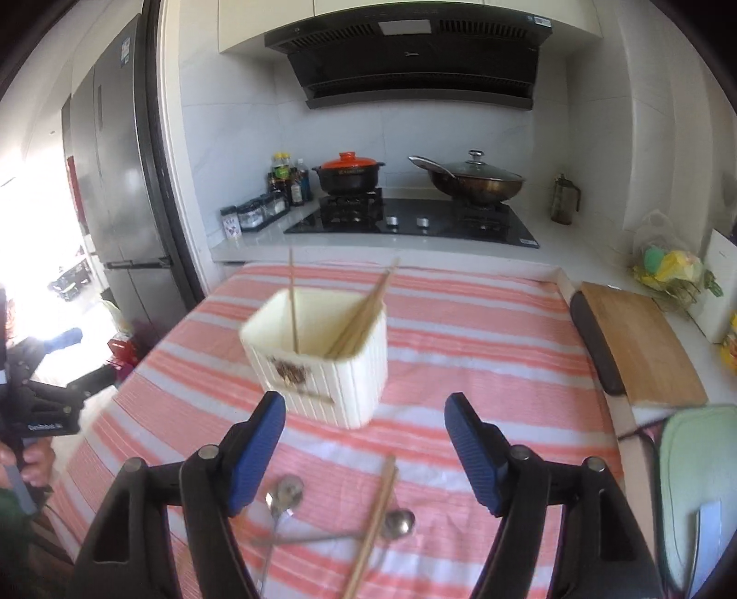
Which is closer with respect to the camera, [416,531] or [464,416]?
[464,416]

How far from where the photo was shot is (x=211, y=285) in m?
0.86

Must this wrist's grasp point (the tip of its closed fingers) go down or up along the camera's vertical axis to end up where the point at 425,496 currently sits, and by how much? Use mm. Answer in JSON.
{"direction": "down", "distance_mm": 159}

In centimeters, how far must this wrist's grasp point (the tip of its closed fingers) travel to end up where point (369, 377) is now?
19.3

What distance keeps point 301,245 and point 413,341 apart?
1.424 feet

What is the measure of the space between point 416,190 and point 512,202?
0.41 m

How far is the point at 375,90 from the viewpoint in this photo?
80.4 centimetres

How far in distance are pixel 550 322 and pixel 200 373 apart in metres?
0.67

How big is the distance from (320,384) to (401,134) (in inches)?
41.98

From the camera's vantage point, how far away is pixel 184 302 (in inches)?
36.71

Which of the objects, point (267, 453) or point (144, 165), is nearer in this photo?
point (267, 453)

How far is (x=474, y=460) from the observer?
0.08 meters

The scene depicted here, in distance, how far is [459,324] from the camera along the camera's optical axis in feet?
1.62

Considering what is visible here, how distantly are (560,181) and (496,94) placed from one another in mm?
396

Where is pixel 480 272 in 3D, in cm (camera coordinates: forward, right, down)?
(63.0, 27.9, -11.0)

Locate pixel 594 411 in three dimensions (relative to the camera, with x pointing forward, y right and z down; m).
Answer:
(0.302, 0.347, 0.139)

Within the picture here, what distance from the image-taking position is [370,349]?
0.30 m

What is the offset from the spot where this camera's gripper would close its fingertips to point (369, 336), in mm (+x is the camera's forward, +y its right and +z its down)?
(175, 5, -18)

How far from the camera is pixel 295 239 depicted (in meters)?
0.77

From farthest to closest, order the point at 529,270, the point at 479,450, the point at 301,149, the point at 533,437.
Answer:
the point at 301,149
the point at 529,270
the point at 533,437
the point at 479,450

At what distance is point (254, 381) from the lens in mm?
418

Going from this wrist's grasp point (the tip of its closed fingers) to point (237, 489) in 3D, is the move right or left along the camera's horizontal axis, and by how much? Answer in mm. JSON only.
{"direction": "left", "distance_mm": 38}

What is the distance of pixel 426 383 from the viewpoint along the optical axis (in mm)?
392

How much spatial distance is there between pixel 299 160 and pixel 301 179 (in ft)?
0.31

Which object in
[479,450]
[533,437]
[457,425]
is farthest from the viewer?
[533,437]

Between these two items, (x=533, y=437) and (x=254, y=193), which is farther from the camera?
(x=254, y=193)

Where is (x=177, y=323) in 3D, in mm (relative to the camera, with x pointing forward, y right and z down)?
(1047, -816, 20)
